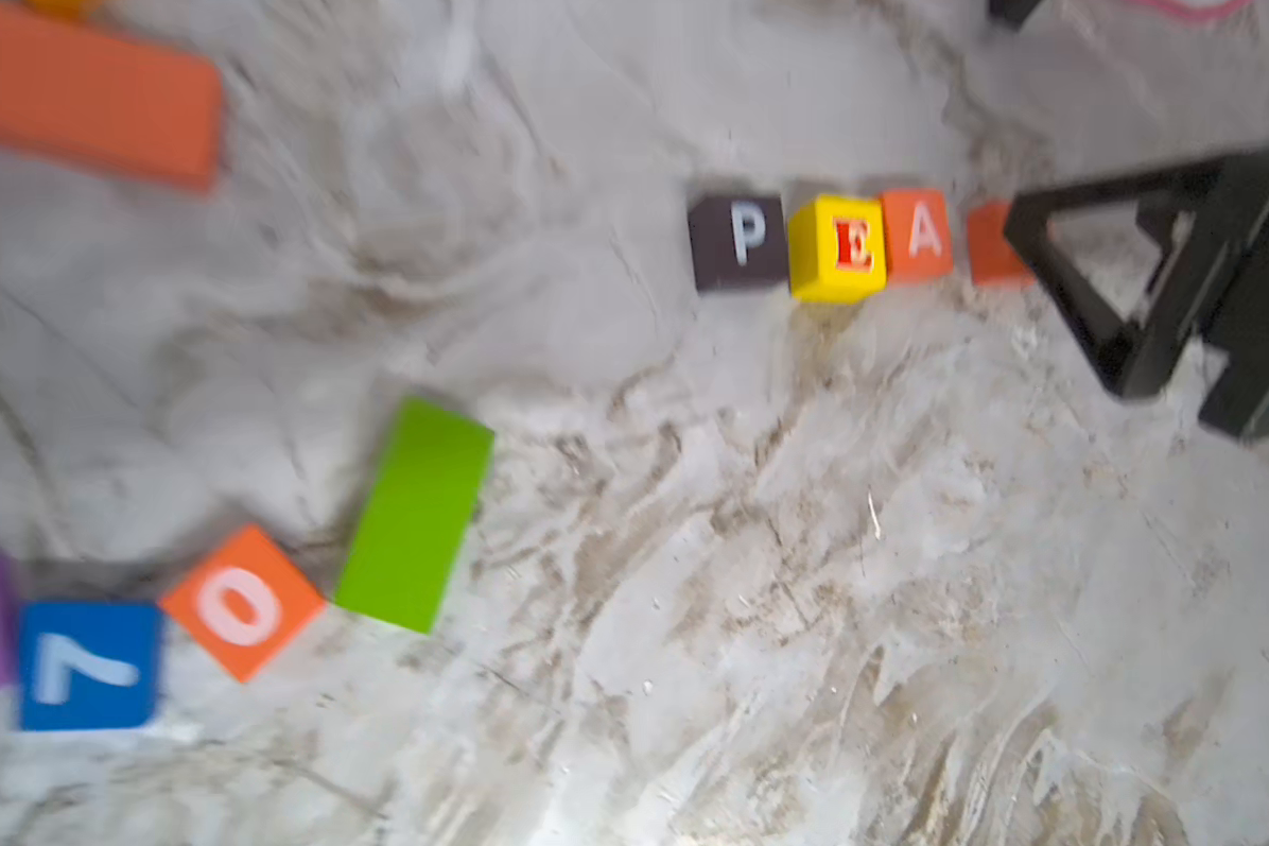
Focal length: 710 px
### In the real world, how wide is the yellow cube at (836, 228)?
3.4 cm.

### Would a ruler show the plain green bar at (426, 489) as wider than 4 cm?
No.

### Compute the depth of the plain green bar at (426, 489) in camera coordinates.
20.6 cm.

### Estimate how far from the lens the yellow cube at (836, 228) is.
24.9 cm.

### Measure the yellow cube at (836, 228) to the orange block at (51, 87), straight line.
23.1 cm.

